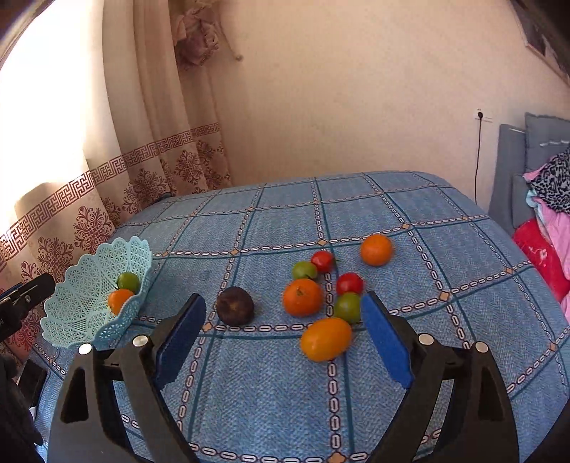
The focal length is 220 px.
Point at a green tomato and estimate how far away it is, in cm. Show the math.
Position in the image: (303, 269)
Endpoints: (292, 270), (317, 269)
Size in the image = √((317 - 292)² + (270 - 269)²) = 25 px
Actual size ≈ 2.7 cm
Depth = focal length × actual size / size in the image = 220 × 2.7 / 25 = 23.8 cm
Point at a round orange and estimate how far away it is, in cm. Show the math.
Position in the image: (303, 299)
Endpoints: (282, 297), (323, 297)
Size in the image = 323 - 282 = 41 px
Actual size ≈ 3.8 cm
Depth = focal length × actual size / size in the image = 220 × 3.8 / 41 = 20.4 cm
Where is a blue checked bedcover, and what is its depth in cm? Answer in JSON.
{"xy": [246, 396], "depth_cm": 14.3}
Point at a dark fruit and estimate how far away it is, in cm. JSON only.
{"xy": [234, 304], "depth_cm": 20.5}
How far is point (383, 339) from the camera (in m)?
0.08
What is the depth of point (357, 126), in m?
0.95
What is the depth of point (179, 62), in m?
0.65
